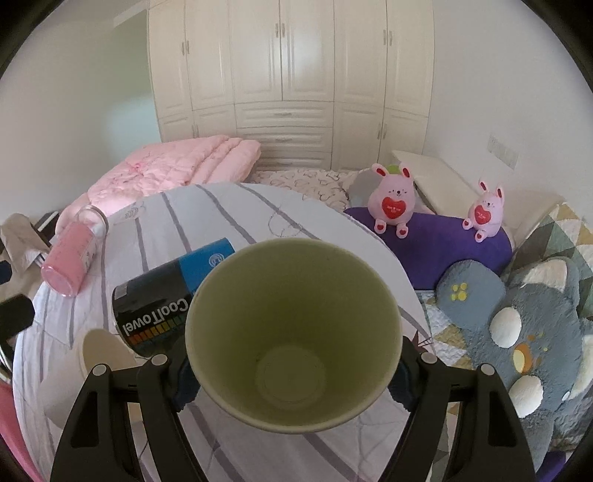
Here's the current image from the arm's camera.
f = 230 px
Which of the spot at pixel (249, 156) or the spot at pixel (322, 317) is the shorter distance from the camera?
The spot at pixel (322, 317)
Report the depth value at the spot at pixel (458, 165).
Approximately 108.2 centimeters
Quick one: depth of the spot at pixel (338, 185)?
Approximately 126.3 centimeters
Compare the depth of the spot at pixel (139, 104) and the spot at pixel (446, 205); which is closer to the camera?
The spot at pixel (446, 205)
